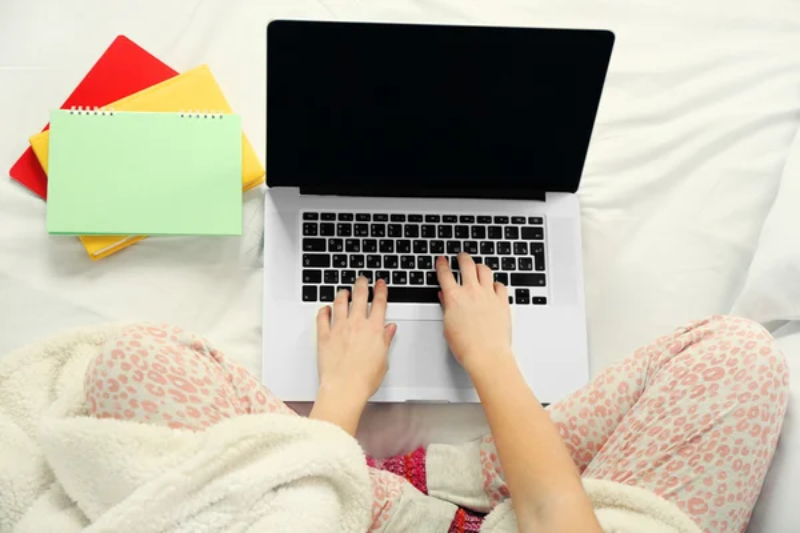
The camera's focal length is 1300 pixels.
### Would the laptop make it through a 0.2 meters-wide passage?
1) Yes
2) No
2

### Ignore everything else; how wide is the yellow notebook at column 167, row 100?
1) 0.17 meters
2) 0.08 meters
1

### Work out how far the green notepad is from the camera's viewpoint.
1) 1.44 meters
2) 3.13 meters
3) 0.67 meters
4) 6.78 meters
1

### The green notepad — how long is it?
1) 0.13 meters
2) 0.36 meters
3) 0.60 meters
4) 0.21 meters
4

